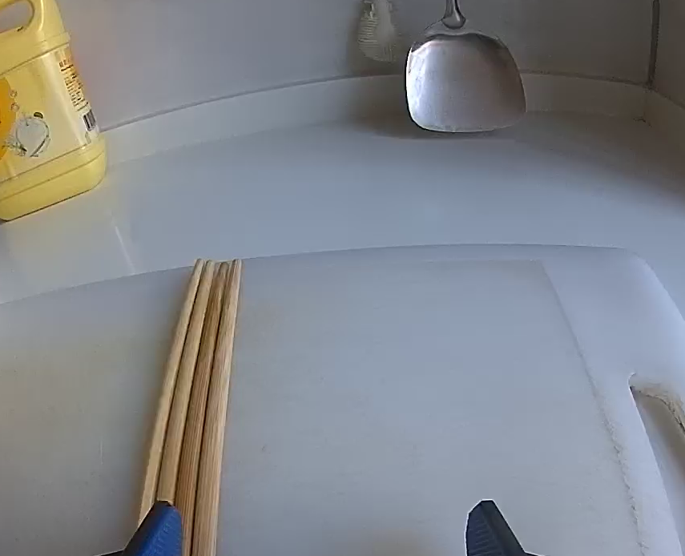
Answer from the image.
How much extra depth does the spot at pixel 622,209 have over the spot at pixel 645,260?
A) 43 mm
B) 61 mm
B
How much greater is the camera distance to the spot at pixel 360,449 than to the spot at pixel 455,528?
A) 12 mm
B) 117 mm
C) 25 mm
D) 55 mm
C
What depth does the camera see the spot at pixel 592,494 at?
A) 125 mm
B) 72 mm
A
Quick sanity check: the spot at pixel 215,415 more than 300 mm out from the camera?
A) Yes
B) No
B
